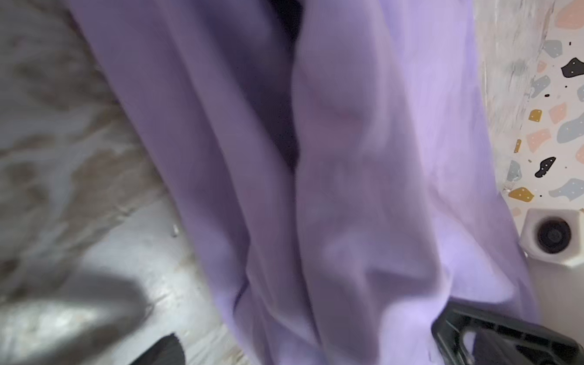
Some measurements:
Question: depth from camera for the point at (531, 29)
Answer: 36.5 centimeters.

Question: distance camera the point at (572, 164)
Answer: 47.0 centimeters.

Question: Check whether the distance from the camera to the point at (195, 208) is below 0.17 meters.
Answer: Yes.

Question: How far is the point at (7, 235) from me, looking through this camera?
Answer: 7.8 centimeters.

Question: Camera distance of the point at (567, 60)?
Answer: 46.8 centimeters.

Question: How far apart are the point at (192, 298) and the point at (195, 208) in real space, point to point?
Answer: 3.5 centimeters.

